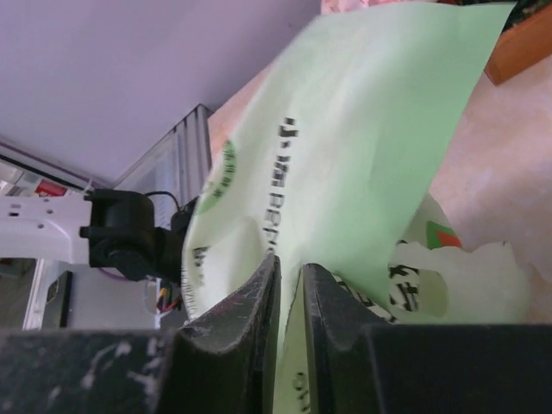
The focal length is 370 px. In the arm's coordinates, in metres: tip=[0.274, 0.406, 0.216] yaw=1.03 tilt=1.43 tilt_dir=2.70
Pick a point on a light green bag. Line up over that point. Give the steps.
Light green bag: at (327, 163)
Spot straight below the gripper: (293, 260)
Gap right in the picture ≈ 0.025 m
Gap up in the picture ≈ 0.030 m
Picture right, in the arm's axes = (cos(yaw), sin(yaw)) = (cos(1.03), sin(1.03)) = (0.515, 0.857)
Picture up, in the arm's axes = (-sin(yaw), cos(yaw)) = (-0.857, 0.515)
Move = gap right × picture right + gap up × picture up = 0.025 × (0.515, 0.857) + 0.030 × (-0.857, 0.515) = (-0.013, 0.037) m
Target = tip + move = (0.274, 0.406) + (-0.013, 0.037) = (0.261, 0.443) m
Distance to move = √((-0.013)² + 0.037²) = 0.039 m
Lined up to begin with (within 0.02 m)? 0.039 ≥ 0.02, so no
